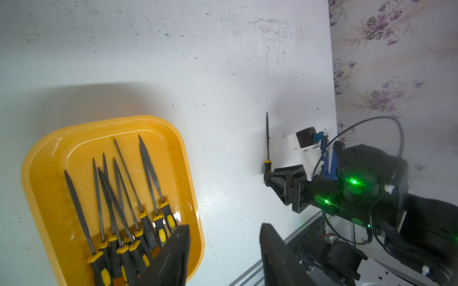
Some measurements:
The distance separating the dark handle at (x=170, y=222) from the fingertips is 22.5 centimeters.
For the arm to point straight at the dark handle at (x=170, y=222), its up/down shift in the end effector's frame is 15.7 centimeters down.
